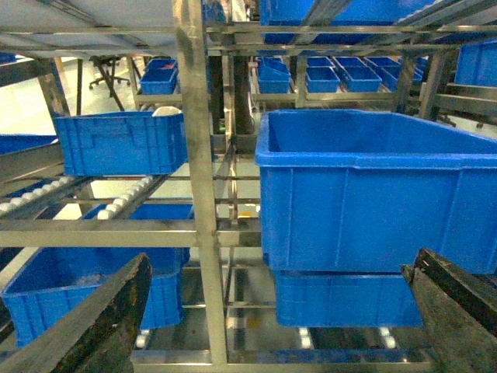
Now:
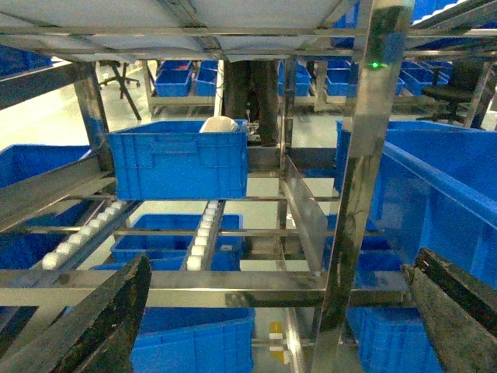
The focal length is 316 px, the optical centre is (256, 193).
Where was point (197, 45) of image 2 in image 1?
[126, 42]
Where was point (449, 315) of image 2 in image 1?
on the gripper
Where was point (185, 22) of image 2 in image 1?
[90, 22]
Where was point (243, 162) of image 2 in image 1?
[172, 143]
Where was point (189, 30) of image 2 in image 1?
[102, 29]
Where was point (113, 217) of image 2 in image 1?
[58, 188]
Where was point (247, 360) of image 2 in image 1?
[174, 312]
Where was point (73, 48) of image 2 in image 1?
[23, 46]
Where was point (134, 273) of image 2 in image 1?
on the gripper
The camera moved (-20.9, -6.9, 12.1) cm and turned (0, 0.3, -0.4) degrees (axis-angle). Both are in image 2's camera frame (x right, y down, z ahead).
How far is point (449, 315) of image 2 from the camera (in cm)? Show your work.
In image 1: it moves with the camera, so can't triangulate
Estimated depth ~ 8.4 cm
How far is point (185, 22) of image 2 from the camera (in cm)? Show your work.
In image 1: (90, 22)
Lens distortion: small
Without the rotation = (90, 22) rotated by (0, -0.3, 0.4) degrees = (89, 20)
Shift in x = 89 - 185 = -96 px
Pixels from centre = 89 - 256 = -167 px
Depth = (focal length * move right - pixels from centre * move ahead) / shift = (316 * (-20.9) - (-167) * 12.1) / (-96) = (-6604.4 - (-2020.7)) / (-96) = -4583.7 / (-96) = 47.7 cm
